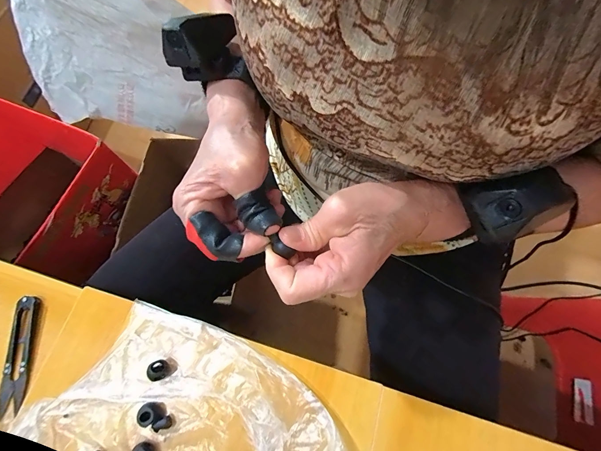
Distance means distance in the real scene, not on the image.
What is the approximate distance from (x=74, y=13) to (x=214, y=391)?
52.2 cm

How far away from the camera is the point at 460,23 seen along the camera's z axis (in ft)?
0.430

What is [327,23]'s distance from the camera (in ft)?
0.485

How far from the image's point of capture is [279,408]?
9.39 inches

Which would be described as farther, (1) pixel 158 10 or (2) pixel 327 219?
(1) pixel 158 10

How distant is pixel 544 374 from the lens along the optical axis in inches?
26.89

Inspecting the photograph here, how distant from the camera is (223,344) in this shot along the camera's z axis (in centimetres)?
26.1

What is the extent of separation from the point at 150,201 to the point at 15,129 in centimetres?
37.7

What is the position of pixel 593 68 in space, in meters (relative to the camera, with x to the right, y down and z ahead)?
(0.116, -0.063, 0.122)

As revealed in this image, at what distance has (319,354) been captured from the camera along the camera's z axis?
71.2 cm

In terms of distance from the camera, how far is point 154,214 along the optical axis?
634mm

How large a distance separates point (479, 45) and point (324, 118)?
8.3cm

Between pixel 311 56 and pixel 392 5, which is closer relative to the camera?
pixel 392 5

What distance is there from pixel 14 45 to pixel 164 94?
52.6cm

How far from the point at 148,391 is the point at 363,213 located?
0.780 feet

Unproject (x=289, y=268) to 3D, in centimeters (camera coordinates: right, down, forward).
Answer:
(-0.8, 2.8, 19.1)

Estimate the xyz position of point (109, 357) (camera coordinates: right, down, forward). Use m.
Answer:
(-0.174, 0.120, 0.258)

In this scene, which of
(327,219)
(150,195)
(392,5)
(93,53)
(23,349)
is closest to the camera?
(392,5)

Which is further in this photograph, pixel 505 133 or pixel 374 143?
pixel 374 143

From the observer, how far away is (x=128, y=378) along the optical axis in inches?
9.92

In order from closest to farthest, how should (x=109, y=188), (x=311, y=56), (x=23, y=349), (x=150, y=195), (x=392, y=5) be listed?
(x=392, y=5), (x=311, y=56), (x=23, y=349), (x=109, y=188), (x=150, y=195)

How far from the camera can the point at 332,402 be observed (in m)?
0.250

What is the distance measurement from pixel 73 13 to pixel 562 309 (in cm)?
90.9
